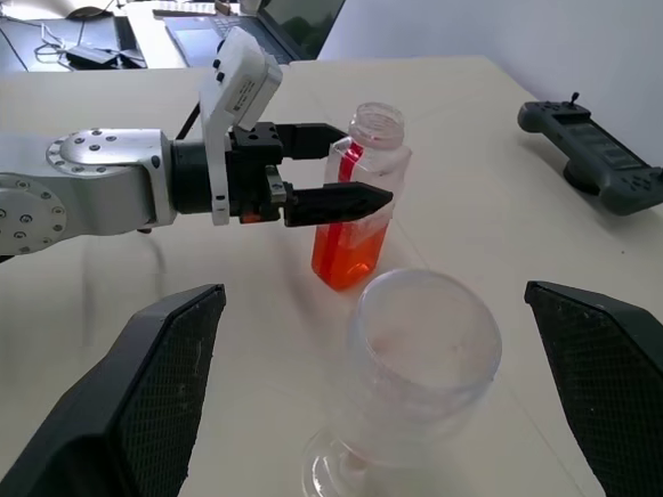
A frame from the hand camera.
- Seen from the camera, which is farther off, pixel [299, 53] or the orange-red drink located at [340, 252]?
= pixel [299, 53]
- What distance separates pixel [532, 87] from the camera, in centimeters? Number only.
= 76.3
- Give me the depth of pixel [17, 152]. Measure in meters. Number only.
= 0.262
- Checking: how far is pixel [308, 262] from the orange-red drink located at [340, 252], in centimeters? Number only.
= 5.1
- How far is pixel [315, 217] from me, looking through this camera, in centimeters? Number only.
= 31.9
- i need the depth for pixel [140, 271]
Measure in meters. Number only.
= 0.377
